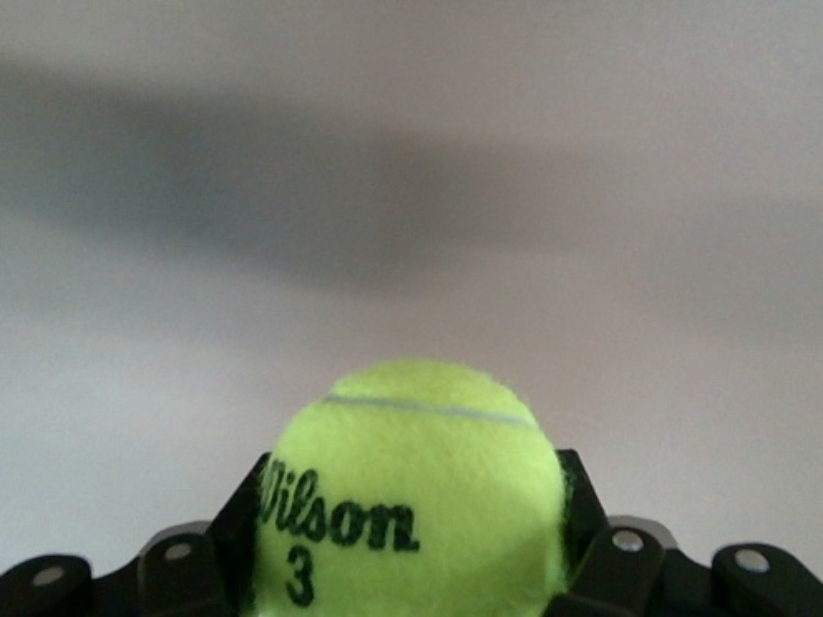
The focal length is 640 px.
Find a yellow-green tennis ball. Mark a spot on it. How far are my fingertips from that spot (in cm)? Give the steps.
Where the fingertips would meet: pixel (419, 475), depth: about 16.4 cm
Yellow-green tennis ball: pixel (412, 508), depth: about 10.3 cm
Forward = object depth - fingertip depth = 10.3 - 16.4 = -6.1 cm
Right of the fingertips: about 0.3 cm
Down from the fingertips: about -1.7 cm
Total distance = sqrt(forward^2 + right^2 + down^2) = sqrt((-6.1)^2 + 0.3^2 + (-1.7)^2) = 6.3 cm
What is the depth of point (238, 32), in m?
0.22
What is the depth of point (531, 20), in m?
0.20
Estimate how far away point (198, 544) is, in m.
0.11
